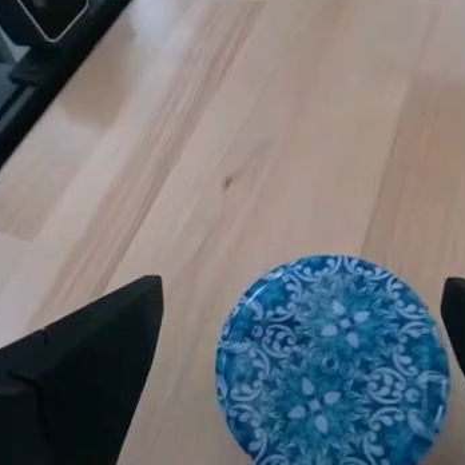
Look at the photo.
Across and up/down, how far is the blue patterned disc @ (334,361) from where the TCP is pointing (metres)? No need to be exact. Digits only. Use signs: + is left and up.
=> [-0.01, -0.02]
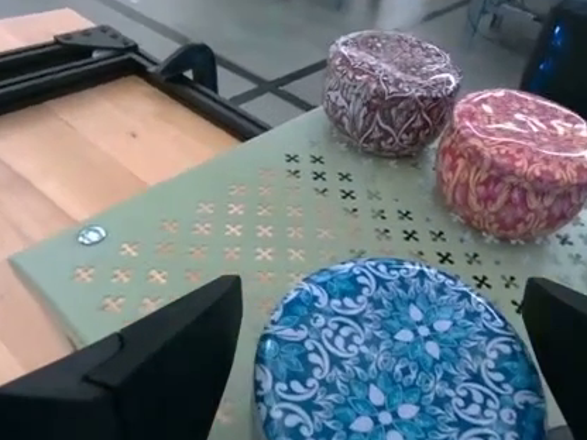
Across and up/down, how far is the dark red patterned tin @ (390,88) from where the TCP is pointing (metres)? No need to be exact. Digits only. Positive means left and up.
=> [-0.01, +0.04]
